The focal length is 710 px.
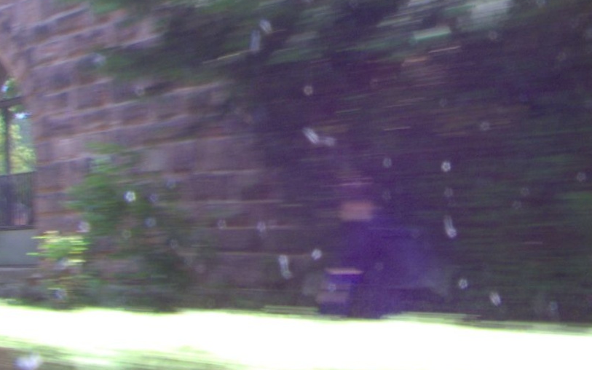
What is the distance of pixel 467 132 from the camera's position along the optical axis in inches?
238

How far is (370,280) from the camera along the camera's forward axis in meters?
5.10

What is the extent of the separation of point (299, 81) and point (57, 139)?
26.8ft

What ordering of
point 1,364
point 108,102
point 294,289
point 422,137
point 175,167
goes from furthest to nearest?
point 108,102 > point 175,167 > point 294,289 > point 422,137 > point 1,364

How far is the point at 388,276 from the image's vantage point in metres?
5.07

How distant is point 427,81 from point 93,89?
26.6 feet

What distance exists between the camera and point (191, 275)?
886cm

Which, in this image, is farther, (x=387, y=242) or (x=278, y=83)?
(x=278, y=83)

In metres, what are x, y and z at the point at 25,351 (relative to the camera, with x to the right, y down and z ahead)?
(-1.11, 0.67, 3.11)

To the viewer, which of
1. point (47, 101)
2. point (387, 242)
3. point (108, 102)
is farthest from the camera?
point (47, 101)

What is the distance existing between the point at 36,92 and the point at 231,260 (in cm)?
554

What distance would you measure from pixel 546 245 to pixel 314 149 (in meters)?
3.19

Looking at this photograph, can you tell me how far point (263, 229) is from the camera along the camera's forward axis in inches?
409

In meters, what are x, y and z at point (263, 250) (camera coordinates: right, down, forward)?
(-0.44, 0.91, 10.37)

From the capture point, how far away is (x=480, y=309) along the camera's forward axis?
573cm

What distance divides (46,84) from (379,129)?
8935 mm

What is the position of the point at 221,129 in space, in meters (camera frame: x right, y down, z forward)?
(-1.05, -0.77, 10.91)

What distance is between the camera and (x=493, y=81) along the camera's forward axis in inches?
229

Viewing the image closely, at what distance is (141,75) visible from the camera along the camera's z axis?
6.49 meters

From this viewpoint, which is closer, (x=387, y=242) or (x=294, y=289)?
(x=387, y=242)

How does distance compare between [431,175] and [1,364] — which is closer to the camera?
[1,364]

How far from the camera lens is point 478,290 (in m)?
6.15

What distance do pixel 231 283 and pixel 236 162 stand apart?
1.71m
